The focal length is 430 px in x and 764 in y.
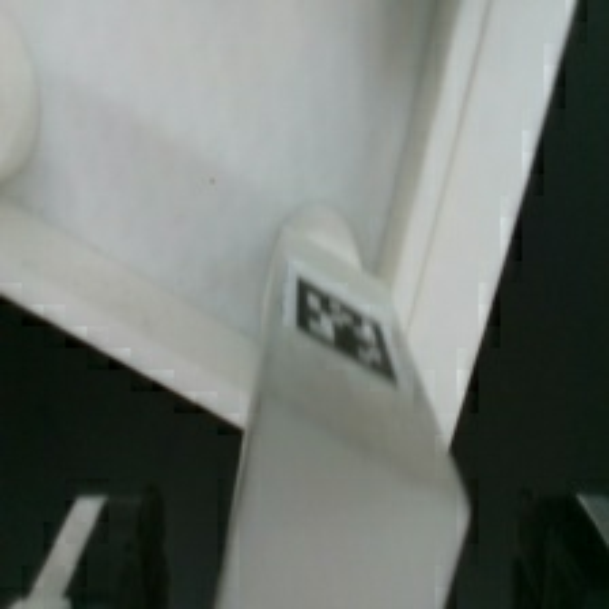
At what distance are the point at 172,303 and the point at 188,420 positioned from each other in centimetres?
3.0

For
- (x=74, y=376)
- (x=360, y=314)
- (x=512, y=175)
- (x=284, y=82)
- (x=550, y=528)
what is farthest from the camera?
(x=74, y=376)

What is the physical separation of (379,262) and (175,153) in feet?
0.24

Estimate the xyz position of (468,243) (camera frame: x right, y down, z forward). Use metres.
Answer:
(0.046, -0.009, 0.123)

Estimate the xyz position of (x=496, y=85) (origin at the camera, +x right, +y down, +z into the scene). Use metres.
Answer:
(0.050, -0.032, 0.115)

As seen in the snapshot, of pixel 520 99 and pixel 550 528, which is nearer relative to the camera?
pixel 550 528

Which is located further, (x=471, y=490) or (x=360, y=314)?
(x=471, y=490)

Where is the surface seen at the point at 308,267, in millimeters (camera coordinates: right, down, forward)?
(0, -4, 105)

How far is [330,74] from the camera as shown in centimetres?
14.0

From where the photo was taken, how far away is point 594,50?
0.453ft

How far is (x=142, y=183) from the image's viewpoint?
147 mm

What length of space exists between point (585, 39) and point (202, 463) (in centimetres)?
15.8

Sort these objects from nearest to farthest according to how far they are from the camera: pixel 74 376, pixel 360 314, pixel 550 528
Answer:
pixel 550 528, pixel 360 314, pixel 74 376

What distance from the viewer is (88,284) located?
0.14m

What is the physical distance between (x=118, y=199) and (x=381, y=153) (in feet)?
0.30

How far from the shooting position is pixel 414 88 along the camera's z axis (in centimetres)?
14.0

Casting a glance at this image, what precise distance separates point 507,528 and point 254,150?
12.9 cm

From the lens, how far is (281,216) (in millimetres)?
149

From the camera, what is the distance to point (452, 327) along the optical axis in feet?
0.42

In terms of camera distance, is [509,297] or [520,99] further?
[509,297]

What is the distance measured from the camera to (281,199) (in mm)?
148

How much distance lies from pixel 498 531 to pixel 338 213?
9.8cm

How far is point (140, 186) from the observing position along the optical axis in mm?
148
